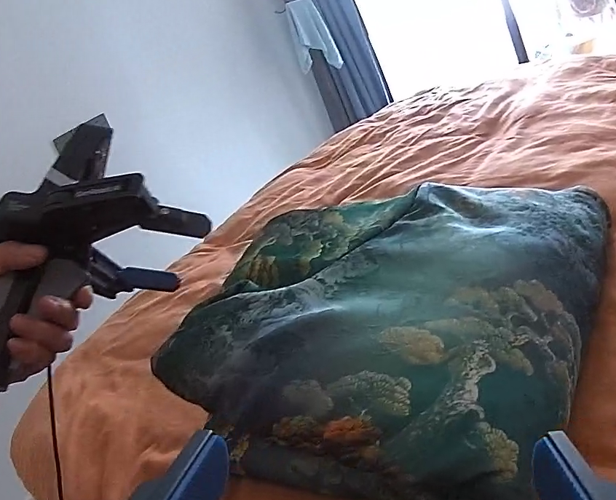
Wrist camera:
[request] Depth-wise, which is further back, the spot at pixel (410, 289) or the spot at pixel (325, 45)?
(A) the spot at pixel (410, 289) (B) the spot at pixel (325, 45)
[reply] (B) the spot at pixel (325, 45)
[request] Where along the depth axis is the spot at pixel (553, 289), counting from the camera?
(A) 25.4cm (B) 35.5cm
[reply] (A) 25.4cm
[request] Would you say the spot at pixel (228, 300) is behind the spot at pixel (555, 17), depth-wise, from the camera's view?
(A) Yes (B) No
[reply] (B) No
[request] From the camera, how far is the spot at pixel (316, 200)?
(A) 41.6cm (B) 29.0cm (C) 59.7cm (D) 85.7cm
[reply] (D) 85.7cm
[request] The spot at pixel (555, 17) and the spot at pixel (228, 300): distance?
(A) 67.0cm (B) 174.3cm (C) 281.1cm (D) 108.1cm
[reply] (C) 281.1cm
